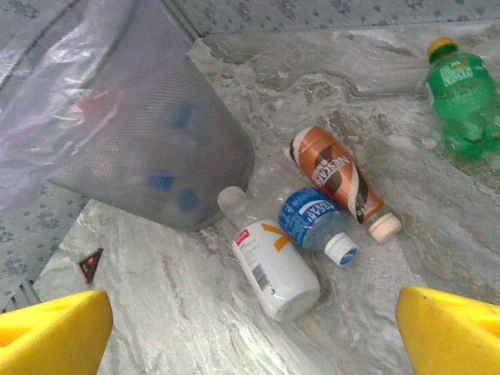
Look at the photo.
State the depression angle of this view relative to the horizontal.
Approx. 49 deg.
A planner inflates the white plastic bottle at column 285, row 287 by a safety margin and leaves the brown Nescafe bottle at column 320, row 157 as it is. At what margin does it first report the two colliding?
Approx. 6.6 cm.
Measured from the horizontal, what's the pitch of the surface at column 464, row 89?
Approx. 7 deg.
